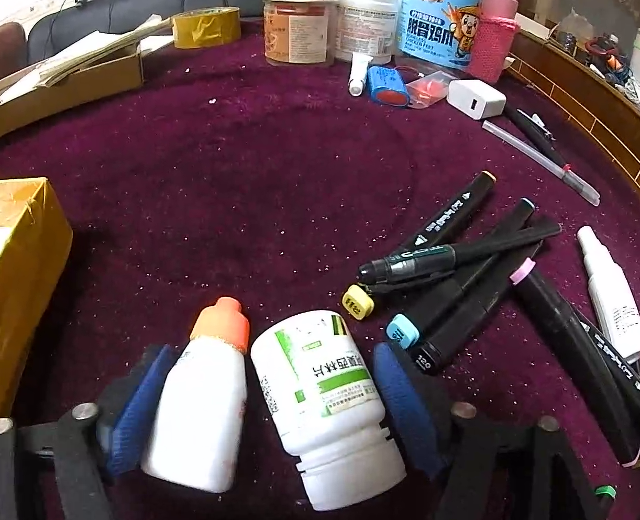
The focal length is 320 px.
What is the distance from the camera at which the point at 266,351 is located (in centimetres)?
9.1

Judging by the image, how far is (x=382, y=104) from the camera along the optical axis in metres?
0.267

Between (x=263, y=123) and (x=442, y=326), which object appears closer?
(x=442, y=326)

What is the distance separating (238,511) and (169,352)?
0.061 m

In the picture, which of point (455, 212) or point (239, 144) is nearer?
point (455, 212)

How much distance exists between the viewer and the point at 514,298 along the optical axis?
0.150 metres

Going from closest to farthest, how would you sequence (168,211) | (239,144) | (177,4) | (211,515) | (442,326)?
1. (211,515)
2. (442,326)
3. (168,211)
4. (239,144)
5. (177,4)

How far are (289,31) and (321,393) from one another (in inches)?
13.13

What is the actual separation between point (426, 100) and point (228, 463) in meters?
0.321

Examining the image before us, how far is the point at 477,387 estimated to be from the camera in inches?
4.69

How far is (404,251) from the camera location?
13.9cm

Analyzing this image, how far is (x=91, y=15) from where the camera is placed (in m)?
0.796

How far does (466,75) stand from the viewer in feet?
1.030

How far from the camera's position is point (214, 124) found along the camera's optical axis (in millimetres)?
219

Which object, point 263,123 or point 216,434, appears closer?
point 216,434

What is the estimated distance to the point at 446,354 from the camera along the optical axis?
115 millimetres

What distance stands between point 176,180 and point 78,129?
0.149 m

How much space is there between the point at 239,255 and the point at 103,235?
0.255 ft

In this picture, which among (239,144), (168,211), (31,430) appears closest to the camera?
(31,430)

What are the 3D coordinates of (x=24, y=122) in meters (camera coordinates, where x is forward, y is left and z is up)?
(0.203, 0.296, 0.145)

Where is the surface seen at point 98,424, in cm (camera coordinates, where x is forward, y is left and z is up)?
(5.8, 5.3, -4.2)

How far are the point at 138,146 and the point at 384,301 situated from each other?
7.72 inches

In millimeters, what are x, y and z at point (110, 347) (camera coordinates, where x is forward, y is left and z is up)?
(109, 85, -37)
